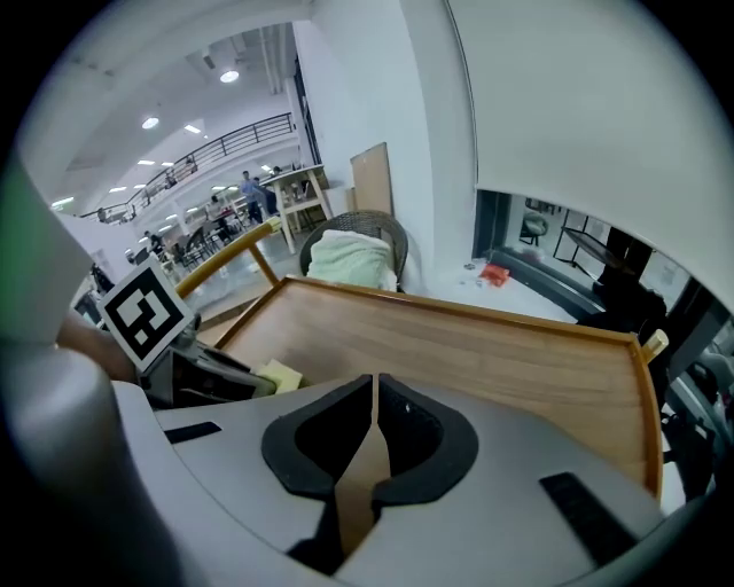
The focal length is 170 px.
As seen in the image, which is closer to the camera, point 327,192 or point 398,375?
point 398,375

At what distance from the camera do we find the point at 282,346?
0.241m

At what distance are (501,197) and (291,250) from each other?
1.740 metres

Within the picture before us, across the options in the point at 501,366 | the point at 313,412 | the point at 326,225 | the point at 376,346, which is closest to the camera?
the point at 313,412

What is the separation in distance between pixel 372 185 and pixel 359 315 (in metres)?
1.012

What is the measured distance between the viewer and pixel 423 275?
859 millimetres

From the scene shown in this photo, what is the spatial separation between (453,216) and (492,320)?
0.586 m

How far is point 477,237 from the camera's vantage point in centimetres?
73.0

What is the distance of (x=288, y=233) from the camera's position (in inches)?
60.02

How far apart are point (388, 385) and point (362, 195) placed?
52.42 inches

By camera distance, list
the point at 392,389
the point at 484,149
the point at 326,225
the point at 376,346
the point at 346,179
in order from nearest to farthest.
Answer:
1. the point at 392,389
2. the point at 376,346
3. the point at 484,149
4. the point at 326,225
5. the point at 346,179

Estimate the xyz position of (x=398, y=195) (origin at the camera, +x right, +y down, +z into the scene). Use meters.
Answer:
(0.117, -0.479, 0.794)

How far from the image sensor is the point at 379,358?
0.198 meters

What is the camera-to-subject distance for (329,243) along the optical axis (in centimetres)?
77.6

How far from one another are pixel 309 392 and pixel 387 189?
0.975 metres

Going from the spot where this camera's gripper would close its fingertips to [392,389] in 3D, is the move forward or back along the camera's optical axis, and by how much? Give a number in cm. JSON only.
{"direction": "back", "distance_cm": 2.3}

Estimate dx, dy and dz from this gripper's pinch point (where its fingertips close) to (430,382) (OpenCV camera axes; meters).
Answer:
(0.065, 0.041, 0.057)

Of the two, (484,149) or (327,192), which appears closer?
(484,149)

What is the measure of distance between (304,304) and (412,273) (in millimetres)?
767

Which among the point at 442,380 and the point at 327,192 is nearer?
the point at 442,380

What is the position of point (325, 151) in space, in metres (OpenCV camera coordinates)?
(-0.639, -1.789, 1.818)

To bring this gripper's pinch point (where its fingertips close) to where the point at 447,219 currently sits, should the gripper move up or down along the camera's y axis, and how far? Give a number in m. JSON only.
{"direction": "up", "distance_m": 0.342}

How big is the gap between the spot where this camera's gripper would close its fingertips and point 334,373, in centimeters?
10.8

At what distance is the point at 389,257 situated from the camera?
83.6 centimetres

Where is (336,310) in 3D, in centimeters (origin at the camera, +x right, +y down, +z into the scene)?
(-6.2, 3.0, 27.6)

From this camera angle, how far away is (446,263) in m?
0.756

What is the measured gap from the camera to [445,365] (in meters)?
0.172
